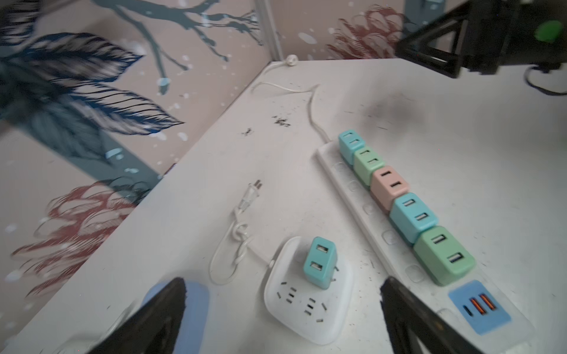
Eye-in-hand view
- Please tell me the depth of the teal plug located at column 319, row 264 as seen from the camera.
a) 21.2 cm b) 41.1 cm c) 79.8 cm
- a)
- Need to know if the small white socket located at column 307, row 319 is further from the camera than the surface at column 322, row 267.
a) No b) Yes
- b)
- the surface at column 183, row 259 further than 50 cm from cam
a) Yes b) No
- b)
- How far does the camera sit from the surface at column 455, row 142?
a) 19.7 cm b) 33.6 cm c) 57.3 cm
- b)
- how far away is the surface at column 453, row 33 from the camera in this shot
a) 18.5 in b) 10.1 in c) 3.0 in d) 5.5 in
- b)
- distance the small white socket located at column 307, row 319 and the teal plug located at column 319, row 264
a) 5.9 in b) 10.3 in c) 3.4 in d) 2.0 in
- c)
